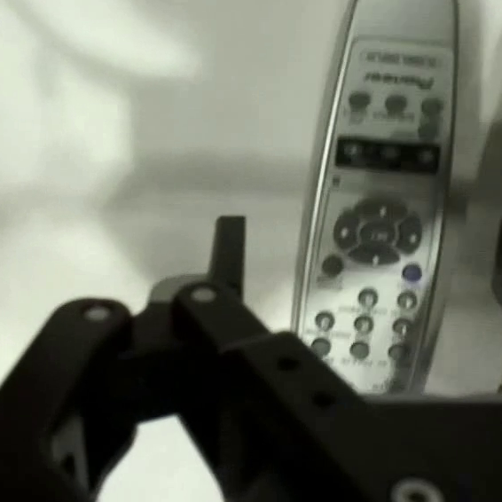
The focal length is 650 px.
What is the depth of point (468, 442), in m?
0.088
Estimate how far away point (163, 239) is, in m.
0.247
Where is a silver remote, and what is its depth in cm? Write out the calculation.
Pixel: (387, 184)
Edge pixels: (313, 166), (448, 185)
Span in the image = sqrt((448 - 313)**2 + (185 - 166)**2) = 136 px
Physical span ~ 4.7 cm
Distance = focal length * physical span / span in the image = 650 * 4.7 / 136 = 22.5 cm
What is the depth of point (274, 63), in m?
0.231
